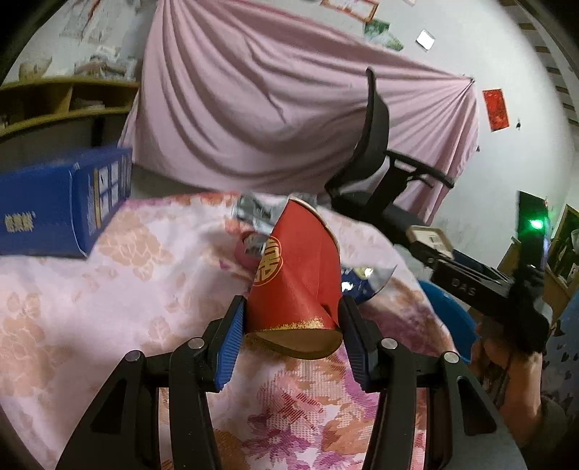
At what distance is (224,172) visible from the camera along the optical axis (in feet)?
3.28

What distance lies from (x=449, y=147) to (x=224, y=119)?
1.25m

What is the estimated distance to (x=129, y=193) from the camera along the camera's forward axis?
252 millimetres

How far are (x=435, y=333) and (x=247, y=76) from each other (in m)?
1.11

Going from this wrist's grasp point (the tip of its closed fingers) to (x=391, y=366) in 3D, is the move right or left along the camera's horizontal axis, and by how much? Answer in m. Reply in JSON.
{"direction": "right", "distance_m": 0.034}

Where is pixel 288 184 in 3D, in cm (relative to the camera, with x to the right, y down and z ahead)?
(-1.2, -29.5, 107.6)

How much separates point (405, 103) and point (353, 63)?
35.9 cm

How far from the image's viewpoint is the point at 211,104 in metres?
0.83

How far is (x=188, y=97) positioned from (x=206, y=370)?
1115 millimetres

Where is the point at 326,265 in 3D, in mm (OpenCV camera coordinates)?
(19, 12, 117)

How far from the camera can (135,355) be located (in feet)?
0.20

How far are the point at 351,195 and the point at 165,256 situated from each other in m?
0.72

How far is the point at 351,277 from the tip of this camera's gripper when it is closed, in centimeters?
8.3

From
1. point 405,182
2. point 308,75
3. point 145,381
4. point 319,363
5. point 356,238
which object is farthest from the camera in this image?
point 308,75

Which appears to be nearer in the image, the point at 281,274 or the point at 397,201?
the point at 281,274

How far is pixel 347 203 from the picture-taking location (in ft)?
2.36

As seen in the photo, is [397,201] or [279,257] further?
[397,201]

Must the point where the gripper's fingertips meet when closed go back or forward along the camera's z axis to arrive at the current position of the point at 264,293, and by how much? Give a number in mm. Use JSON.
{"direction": "back", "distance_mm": 29}

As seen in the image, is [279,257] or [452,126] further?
[452,126]

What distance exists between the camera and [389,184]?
23.03 inches

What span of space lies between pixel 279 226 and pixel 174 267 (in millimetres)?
112

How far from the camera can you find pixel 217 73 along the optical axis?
75.6cm

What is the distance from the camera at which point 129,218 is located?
20.1 centimetres

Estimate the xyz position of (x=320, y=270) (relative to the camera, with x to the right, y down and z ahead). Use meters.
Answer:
(0.015, 0.013, 0.112)

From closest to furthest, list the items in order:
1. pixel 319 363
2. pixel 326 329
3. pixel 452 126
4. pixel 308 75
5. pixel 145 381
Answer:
1. pixel 145 381
2. pixel 326 329
3. pixel 319 363
4. pixel 308 75
5. pixel 452 126

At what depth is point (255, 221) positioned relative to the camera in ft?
0.59

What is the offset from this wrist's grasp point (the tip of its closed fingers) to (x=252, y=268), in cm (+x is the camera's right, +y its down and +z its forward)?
(-3.5, -1.2, 7.2)
